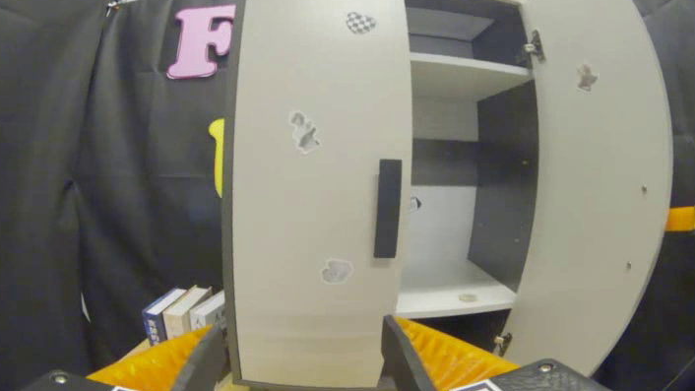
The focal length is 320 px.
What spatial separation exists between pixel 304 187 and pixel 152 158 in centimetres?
73.3

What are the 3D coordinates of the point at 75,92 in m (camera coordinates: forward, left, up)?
(0.726, 0.930, 0.394)

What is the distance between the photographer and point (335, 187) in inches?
17.63

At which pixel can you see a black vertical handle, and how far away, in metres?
(388,207), 0.416 metres

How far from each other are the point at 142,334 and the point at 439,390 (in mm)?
1232

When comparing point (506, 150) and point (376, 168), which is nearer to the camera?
point (376, 168)

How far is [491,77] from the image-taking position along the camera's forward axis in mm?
521

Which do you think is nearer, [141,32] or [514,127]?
[514,127]

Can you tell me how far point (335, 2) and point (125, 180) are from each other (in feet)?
2.93

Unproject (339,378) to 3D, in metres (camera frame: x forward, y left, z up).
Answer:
(0.494, 0.000, -0.387)

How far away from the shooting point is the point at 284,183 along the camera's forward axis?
1.457 ft

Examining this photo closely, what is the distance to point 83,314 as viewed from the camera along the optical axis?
76.3 centimetres

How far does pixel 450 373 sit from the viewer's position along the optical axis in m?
0.10

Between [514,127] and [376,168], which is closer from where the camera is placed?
[376,168]

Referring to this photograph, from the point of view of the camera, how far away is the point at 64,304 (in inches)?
25.88

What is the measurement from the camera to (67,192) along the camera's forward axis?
0.74 meters

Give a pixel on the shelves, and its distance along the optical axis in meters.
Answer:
[464, 78], 0.542 meters

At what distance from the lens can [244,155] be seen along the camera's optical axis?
436 millimetres

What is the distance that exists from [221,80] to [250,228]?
2.284 feet
